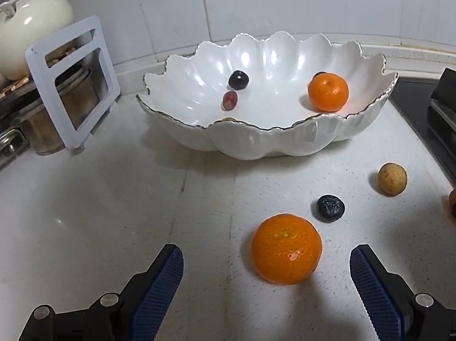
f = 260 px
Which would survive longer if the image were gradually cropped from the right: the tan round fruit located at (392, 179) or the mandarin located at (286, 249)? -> the mandarin
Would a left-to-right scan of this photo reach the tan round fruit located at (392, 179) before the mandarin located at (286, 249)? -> no
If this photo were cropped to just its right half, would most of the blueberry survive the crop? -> yes
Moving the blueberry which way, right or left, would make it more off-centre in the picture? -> right
